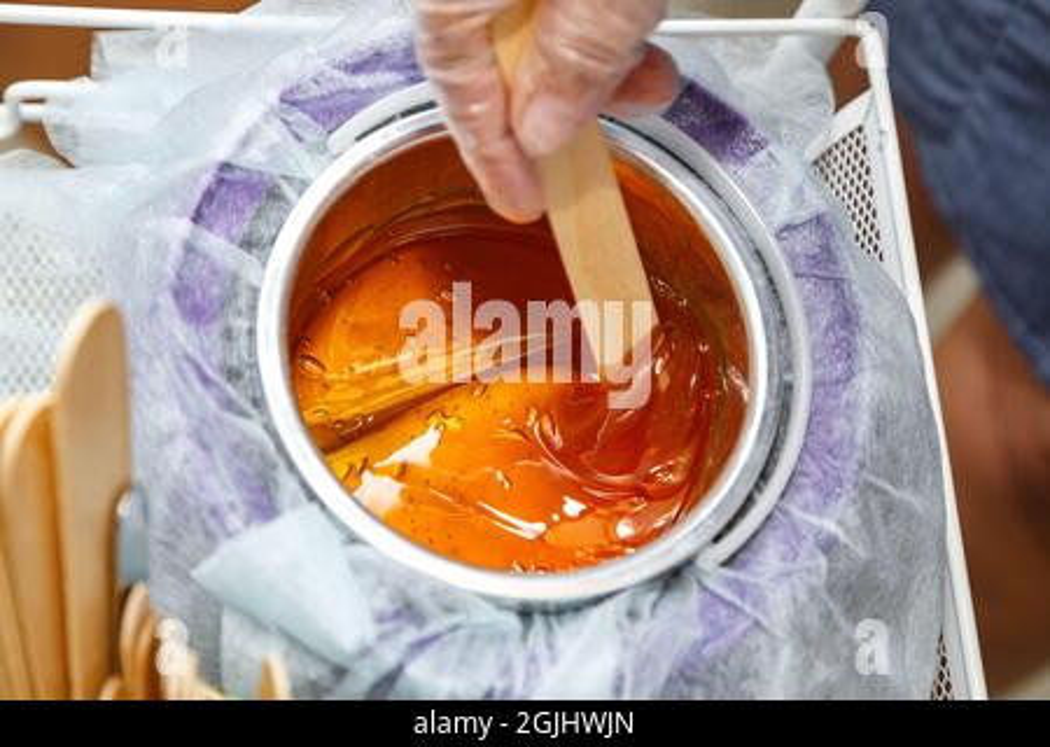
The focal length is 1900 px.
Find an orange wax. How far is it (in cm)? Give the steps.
Position in the image: (507, 428)
Edge pixels: (297, 334), (712, 479)
Apparent size = √((712 - 297)² + (479 - 334)²) = 440 px
Real size ≈ 9.2 cm
Depth = focal length · real size / apparent size = 1900 · 9.2 / 440 = 39.7 cm
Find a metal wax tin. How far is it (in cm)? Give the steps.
Position in the image: (747, 288)
Edge pixels: (271, 255), (803, 428)
Apparent size = √((803 - 271)² + (428 - 255)²) = 559 px
Real size ≈ 10.7 cm
Depth = focal length · real size / apparent size = 1900 · 10.7 / 559 = 36.4 cm
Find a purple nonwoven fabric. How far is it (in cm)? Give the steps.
Position in the image: (435, 626)
Edge pixels: (134, 353), (939, 570)
Apparent size = √((939 - 134)² + (570 - 353)²) = 834 px
Real size ≈ 15.3 cm
Depth = focal length · real size / apparent size = 1900 · 15.3 / 834 = 34.9 cm
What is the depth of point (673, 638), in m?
0.341
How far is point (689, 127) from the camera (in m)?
0.378
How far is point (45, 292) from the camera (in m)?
0.396
